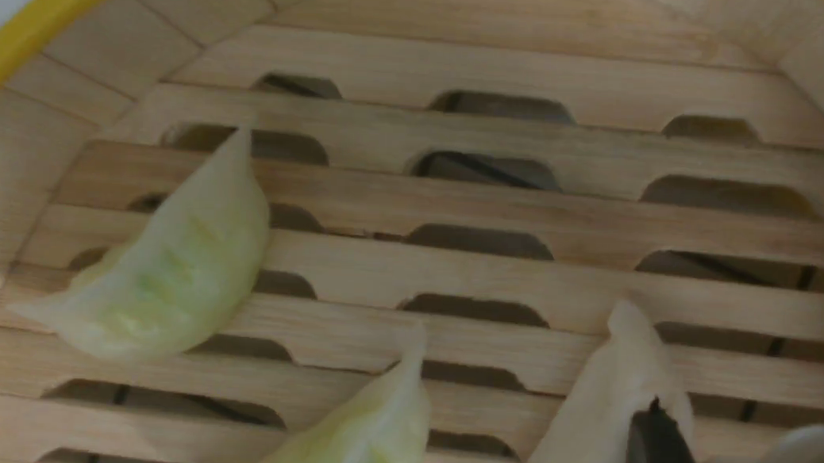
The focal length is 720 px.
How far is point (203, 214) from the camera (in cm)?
14.0
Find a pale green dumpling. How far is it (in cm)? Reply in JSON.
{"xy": [143, 306], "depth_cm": 13.7}
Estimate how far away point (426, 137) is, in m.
0.15
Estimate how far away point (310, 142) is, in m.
0.16
